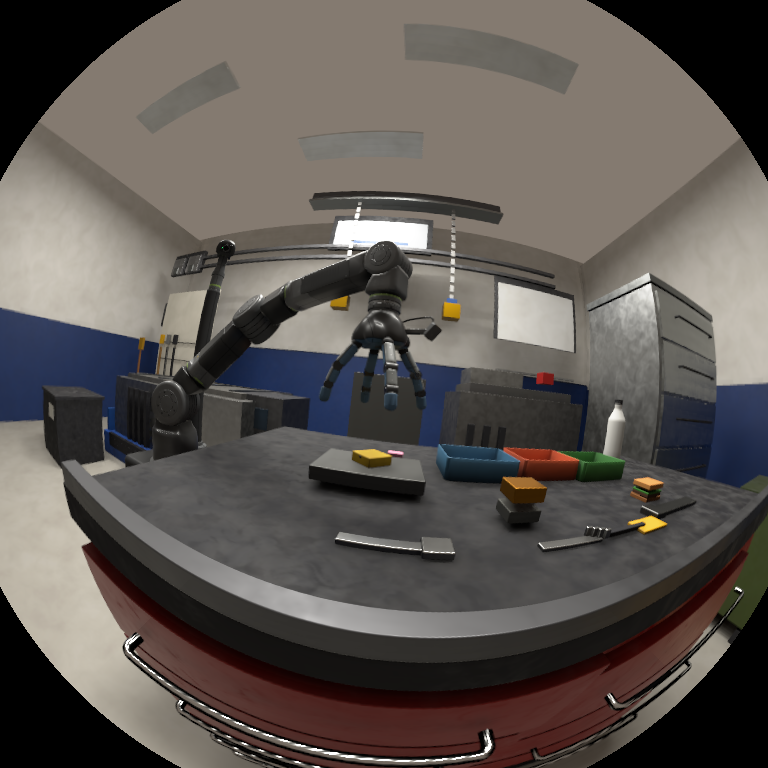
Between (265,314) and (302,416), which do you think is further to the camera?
(302,416)

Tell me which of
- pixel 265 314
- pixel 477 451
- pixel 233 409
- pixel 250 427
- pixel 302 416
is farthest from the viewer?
pixel 302 416

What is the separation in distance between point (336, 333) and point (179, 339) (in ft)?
8.961

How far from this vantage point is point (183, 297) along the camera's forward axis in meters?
3.308

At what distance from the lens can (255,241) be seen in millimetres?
4649

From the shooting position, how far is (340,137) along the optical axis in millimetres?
2215

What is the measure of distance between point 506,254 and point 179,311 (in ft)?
19.675

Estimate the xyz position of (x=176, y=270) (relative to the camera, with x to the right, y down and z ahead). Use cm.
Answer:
(-383.0, -209.5, 344.0)

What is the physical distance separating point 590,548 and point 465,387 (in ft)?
6.570

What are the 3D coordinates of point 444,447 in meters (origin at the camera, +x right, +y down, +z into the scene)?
(0.147, 0.154, 0.612)

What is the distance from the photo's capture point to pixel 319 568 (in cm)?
18.5

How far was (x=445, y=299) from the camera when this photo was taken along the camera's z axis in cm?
432.2

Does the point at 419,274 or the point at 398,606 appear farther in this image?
the point at 419,274

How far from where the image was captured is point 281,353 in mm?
4419

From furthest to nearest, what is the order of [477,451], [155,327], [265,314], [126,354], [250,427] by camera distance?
[155,327]
[126,354]
[250,427]
[477,451]
[265,314]

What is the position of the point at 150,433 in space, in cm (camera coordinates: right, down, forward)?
(-227.9, 48.3, 180.4)

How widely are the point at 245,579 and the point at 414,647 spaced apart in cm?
11.1

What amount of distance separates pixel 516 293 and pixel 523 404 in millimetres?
1991

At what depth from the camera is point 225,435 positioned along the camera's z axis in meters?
1.734

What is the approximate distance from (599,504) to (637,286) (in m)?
1.455

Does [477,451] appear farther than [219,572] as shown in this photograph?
Yes

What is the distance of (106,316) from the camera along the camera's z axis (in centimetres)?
266.4

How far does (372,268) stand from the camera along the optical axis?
430 mm
